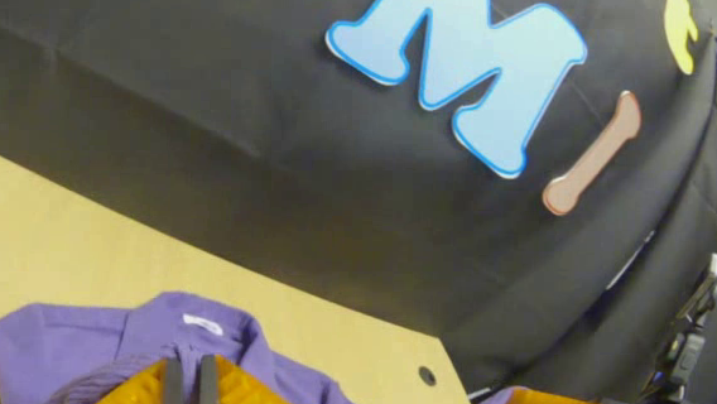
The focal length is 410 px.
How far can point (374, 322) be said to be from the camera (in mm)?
790

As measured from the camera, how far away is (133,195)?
53.0cm

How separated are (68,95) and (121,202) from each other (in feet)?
0.67

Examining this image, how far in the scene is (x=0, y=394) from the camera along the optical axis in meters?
0.19

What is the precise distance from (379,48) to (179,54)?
27.5cm

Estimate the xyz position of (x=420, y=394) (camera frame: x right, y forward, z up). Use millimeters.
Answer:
(151, 676, -392)

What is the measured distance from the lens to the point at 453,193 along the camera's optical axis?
69.6cm

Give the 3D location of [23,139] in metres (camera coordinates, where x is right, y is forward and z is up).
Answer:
(-0.474, 0.428, 0.106)

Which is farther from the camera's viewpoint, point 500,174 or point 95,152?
point 500,174

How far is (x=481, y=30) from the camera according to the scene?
560 millimetres

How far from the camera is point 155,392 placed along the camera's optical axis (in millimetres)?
99

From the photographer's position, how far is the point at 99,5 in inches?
15.15

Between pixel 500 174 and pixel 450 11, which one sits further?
pixel 500 174

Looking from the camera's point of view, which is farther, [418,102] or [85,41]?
[418,102]

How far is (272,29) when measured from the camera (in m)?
0.49

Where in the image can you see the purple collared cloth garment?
[191,344]

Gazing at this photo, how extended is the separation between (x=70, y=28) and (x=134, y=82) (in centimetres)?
12.9

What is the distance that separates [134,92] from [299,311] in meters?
0.47
